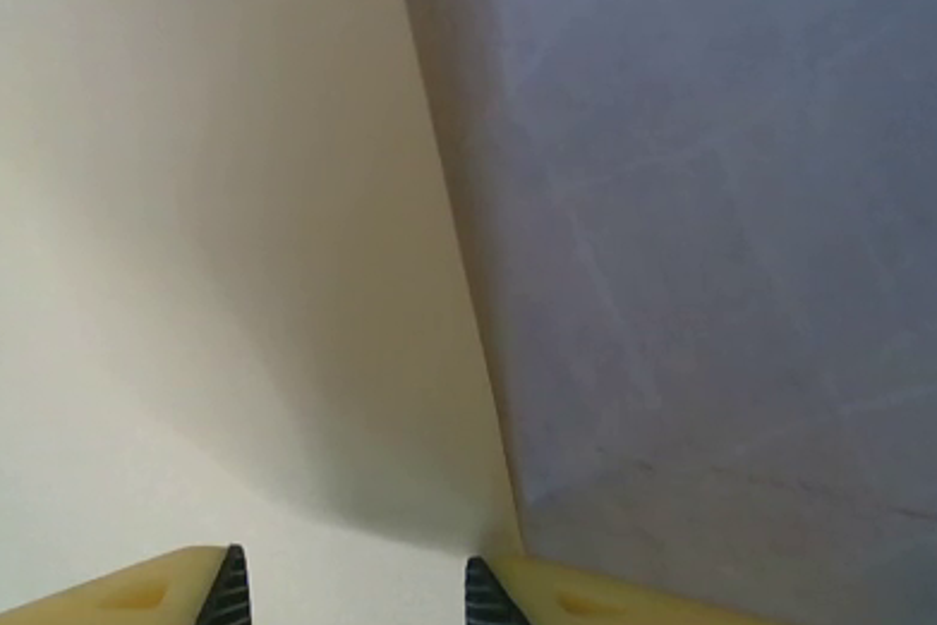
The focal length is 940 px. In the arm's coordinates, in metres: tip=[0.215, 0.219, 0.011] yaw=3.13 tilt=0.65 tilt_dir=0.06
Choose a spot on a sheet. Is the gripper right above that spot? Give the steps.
Sheet: at (125, 140)
Spot straight below the gripper: (398, 559)
Offset right in the image ~ -0.033 m
Offset up in the image ~ 0.039 m
Image right, in the arm's axes = (cos(yaw), sin(yaw)) = (cos(3.13), sin(3.13)) = (-1.000, 0.012)
Image up, in the arm's axes = (-sin(yaw), cos(yaw)) = (-0.012, -1.000)
Move = offset right * image right + offset up * image up = -0.033 * (-1.000, 0.012) + 0.039 * (-0.012, -1.000) = (0.033, -0.039) m
Target = tip + move = (0.215, 0.219) + (0.033, -0.039) = (0.248, 0.180) m
Distance to move = sqrt(0.033**2 + (-0.039)**2) = 0.051 m
Lined up (within 0.02 m)? 0.051 >= 0.02, so no
